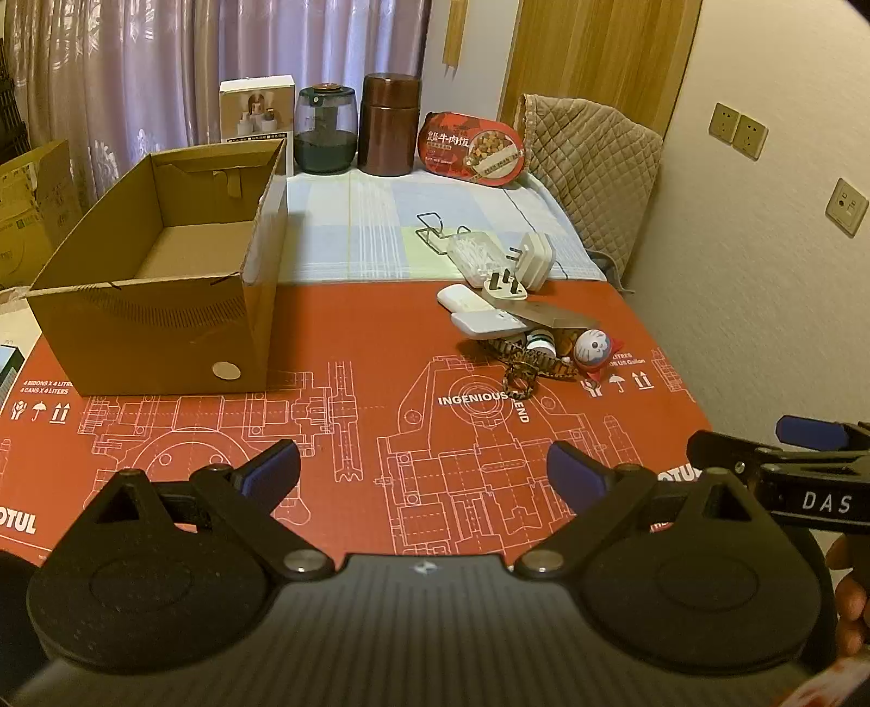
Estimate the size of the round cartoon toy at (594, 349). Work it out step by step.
Physical size ≈ 4.7 cm
Opposite edges: (581, 371), (606, 332)
Size in the image = sqrt((606 - 581)^2 + (371 - 332)^2) = 46 px
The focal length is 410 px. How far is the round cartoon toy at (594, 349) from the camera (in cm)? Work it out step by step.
Distance from the camera = focal length * physical size / size in the image = 410 * 4.7 / 46 = 41.9 cm
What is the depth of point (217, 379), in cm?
32.5
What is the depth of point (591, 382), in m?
0.412
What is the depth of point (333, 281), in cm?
48.1
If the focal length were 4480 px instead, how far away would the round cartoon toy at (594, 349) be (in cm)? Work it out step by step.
Distance from the camera = focal length * physical size / size in the image = 4480 * 4.7 / 46 = 457.7 cm
